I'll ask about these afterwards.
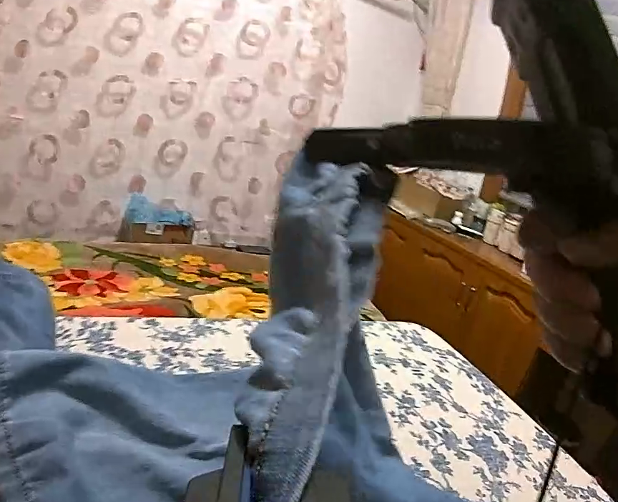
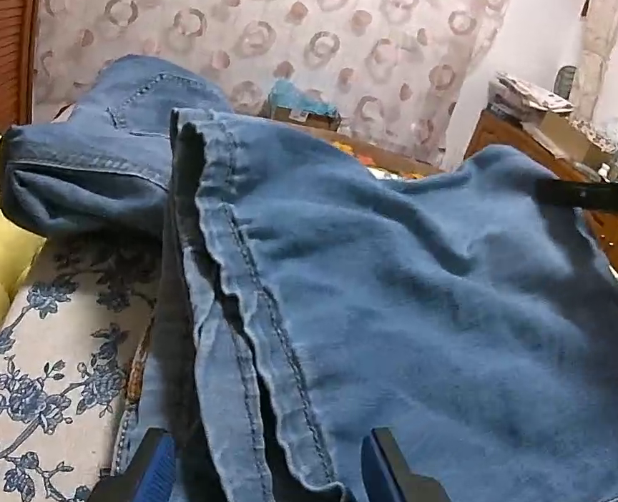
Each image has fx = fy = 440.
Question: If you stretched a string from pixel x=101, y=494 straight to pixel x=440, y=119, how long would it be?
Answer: 8 ft

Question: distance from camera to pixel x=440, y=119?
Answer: 7 ft

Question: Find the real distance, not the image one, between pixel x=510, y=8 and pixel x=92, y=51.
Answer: 7 ft

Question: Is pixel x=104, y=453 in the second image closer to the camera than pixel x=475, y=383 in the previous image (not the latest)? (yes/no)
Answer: yes

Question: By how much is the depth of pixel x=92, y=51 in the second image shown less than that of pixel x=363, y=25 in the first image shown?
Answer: 2 ft

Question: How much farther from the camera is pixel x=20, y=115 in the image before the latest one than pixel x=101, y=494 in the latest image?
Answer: 5 ft

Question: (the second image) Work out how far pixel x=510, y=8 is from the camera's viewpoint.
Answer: 6 ft

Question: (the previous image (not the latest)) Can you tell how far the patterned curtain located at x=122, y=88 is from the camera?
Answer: 6 ft

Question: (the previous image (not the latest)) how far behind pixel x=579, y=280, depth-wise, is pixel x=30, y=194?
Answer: 5 ft

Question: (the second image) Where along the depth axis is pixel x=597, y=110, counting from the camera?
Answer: 6 ft

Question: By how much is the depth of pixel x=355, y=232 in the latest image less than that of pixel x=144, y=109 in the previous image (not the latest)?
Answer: 6 ft

